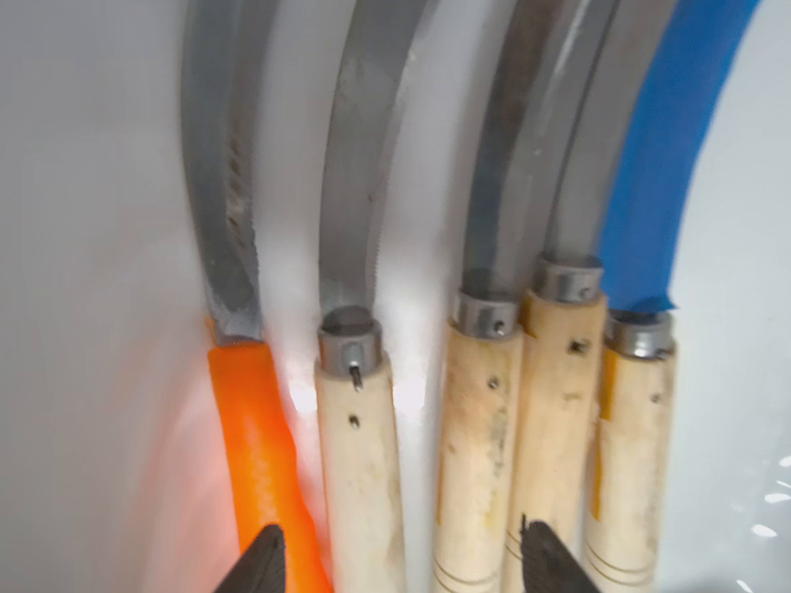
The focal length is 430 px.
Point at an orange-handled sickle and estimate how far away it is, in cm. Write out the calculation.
Pixel: (269, 501)
Endpoints: (235, 510), (301, 493)
Apparent span = sqrt((301 - 235)^2 + (510 - 493)^2) = 68 px
Physical span ≈ 1.9 cm
Distance from the camera = focal length * physical span / apparent span = 430 * 1.9 / 68 = 12.0 cm
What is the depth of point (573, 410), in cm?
12.6
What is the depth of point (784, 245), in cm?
13.9
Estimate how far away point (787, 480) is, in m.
0.18
